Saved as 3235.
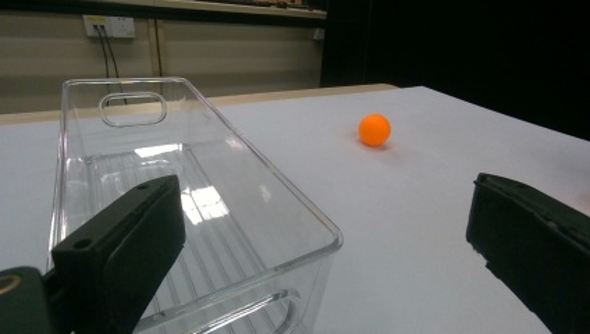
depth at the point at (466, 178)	33.9 cm.
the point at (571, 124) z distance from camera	81.3 cm.
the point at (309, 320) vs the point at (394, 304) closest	The point at (309, 320).
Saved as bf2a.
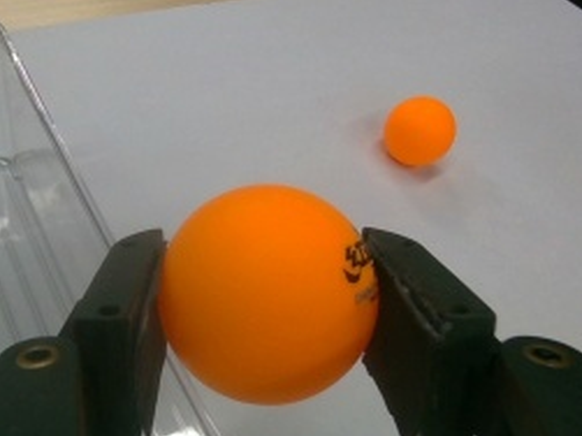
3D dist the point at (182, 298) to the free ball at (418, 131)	24.7 cm.
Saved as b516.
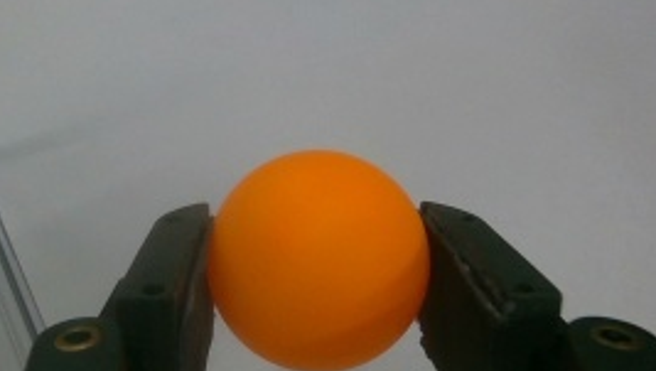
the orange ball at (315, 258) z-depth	7.0 cm.
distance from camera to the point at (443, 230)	8.5 cm.
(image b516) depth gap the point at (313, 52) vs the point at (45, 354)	23.5 cm.
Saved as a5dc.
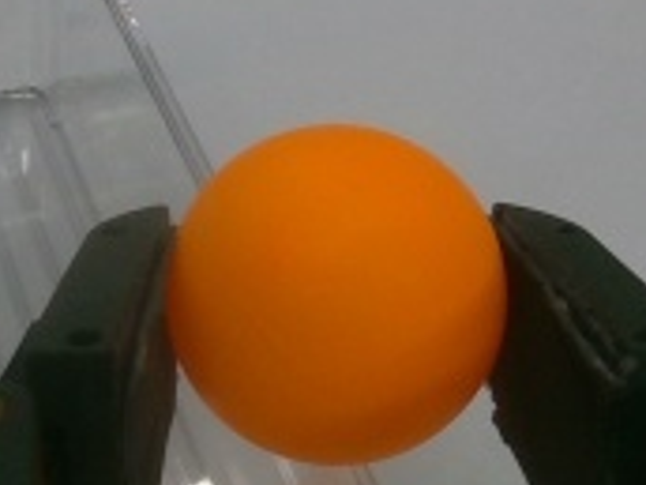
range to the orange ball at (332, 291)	7.1 cm.
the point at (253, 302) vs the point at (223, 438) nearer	The point at (253, 302).
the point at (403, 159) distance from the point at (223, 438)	12.5 cm.
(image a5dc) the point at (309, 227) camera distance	7.2 cm.
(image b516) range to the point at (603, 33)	39.4 cm.
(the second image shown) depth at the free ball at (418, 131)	29.9 cm.
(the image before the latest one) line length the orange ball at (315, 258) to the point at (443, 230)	2.4 cm.
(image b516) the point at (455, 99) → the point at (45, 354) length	27.5 cm.
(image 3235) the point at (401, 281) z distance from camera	20.2 cm.
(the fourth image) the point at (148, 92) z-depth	14.6 cm.
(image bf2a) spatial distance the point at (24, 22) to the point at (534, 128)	37.1 cm.
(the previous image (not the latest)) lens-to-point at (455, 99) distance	30.6 cm.
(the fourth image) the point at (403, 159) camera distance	8.0 cm.
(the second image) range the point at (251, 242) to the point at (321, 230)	1.0 cm.
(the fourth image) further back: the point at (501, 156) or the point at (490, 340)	The point at (501, 156).
